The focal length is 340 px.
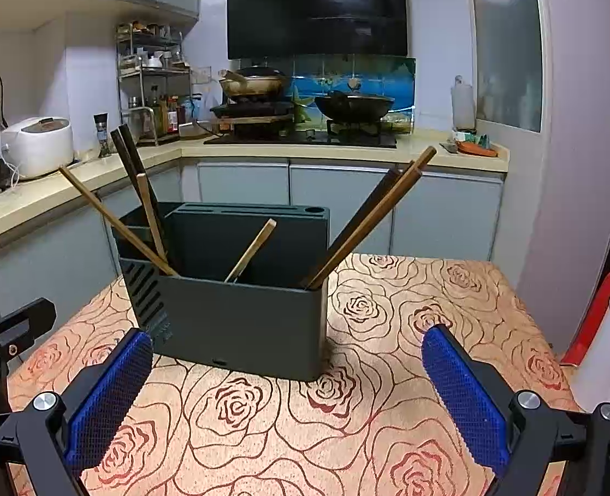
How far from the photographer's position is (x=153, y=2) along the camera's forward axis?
1077 millimetres

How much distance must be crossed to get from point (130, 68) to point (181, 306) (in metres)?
1.385

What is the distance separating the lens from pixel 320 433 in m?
0.269

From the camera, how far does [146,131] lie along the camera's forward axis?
4.261 ft

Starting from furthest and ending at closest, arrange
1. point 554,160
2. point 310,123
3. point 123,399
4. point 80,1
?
1. point 310,123
2. point 80,1
3. point 554,160
4. point 123,399

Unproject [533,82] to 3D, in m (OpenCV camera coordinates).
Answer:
(0.653, -0.455, 0.701)

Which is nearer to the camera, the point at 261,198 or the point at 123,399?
the point at 123,399

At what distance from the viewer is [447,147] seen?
3.624 feet

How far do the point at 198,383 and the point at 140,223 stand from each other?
0.610ft

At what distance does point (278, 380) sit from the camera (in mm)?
330

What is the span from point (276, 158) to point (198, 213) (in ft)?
2.856

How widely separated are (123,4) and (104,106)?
46.0 cm

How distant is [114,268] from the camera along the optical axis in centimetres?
92.6

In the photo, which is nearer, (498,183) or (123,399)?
(123,399)

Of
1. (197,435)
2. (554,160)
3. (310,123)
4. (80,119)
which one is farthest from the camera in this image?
(310,123)

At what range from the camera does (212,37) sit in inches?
58.18

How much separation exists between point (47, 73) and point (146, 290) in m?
1.320

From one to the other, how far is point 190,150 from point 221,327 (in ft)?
3.417

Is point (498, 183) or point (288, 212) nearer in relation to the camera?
point (288, 212)

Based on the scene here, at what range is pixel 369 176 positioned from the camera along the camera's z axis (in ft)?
3.560

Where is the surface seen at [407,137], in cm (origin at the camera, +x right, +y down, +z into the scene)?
(44.8, -47.6, 136.2)

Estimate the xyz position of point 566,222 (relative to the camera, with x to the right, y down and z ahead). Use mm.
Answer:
(723, -63, 720)

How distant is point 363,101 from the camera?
1139 mm
